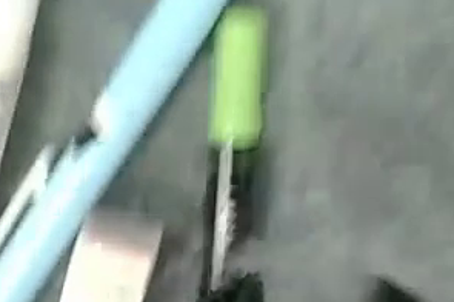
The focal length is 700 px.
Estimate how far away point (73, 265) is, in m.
0.15
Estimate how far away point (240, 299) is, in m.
0.12
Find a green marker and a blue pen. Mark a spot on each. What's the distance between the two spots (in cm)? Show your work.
Green marker: pixel (242, 30), depth ~ 13.6 cm
Blue pen: pixel (40, 233), depth ~ 15.1 cm
Difference across the image ~ 6.0 cm
Depth difference = 15.1 - 13.6 = 1.5 cm
Total distance = sqrt(difference across the image**2 + depth difference**2) = sqrt(6.0**2 + 1.5**2) = 6.2 cm
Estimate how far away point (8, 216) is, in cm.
15.4
